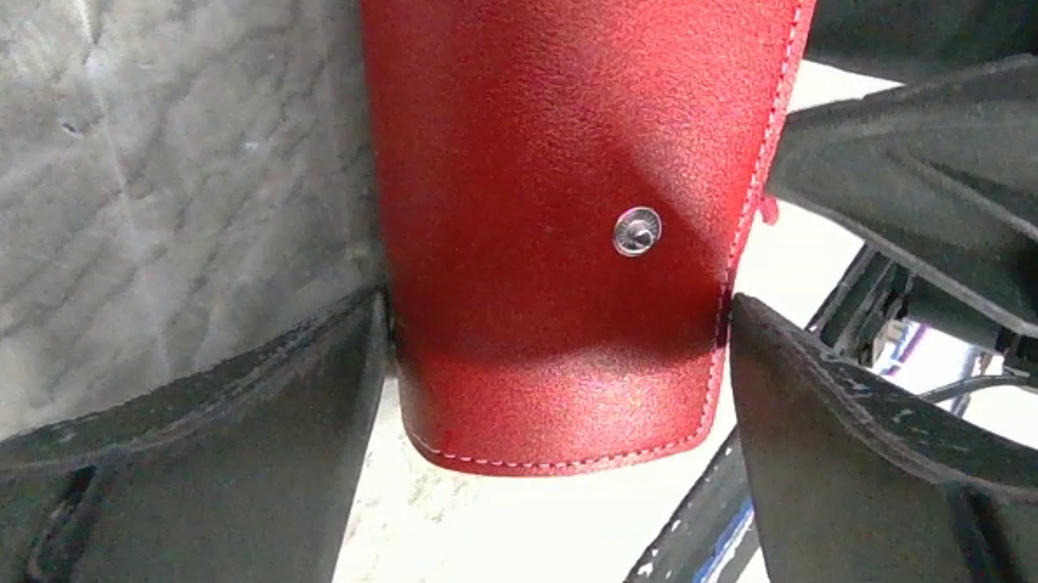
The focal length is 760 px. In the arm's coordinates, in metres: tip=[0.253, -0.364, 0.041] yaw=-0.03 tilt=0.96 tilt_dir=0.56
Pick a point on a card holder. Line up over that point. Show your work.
Card holder: at (585, 21)
Where the gripper would land: (555, 306)
Gap right in the picture ≈ -0.009 m, ignoring height (the point only appears right of the landing spot because of the viewpoint)
Gap up in the picture ≈ 0.058 m
Picture right, in the arm's axes = (cos(yaw), sin(yaw)) = (cos(-0.03), sin(-0.03)) = (1.000, -0.030)
Picture up, in the arm's axes = (-sin(yaw), cos(yaw)) = (0.030, 1.000)
Move = gap right × picture right + gap up × picture up = -0.009 × (1.000, -0.030) + 0.058 × (0.030, 1.000) = (-0.007, 0.058) m
Goal = tip + move = (0.253, -0.364) + (-0.007, 0.058) = (0.246, -0.306) m
Distance to move = √((-0.007)² + 0.058²) = 0.058 m
Lined up before the move (within 0.02 m)? 0.058 ≥ 0.02, so no
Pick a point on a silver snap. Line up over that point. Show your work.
Silver snap: at (635, 229)
Where the gripper would land: (555, 306)
Gap right in the picture ≈ 0.000 m
Gap up in the picture ≈ 0.022 m
Picture right, in the arm's axes = (cos(yaw), sin(yaw)) = (cos(-0.03), sin(-0.03)) = (1.000, -0.030)
Picture up, in the arm's axes = (-sin(yaw), cos(yaw)) = (0.030, 1.000)
Move = gap right × picture right + gap up × picture up = 0.000 × (1.000, -0.030) + 0.022 × (0.030, 1.000) = (0.001, 0.022) m
Goal = tip + move = (0.253, -0.364) + (0.001, 0.022) = (0.254, -0.342) m
Distance to move = √(0.001² + 0.022²) = 0.022 m
Lined up before the move (within 0.02 m)? 0.022 ≥ 0.02, so no
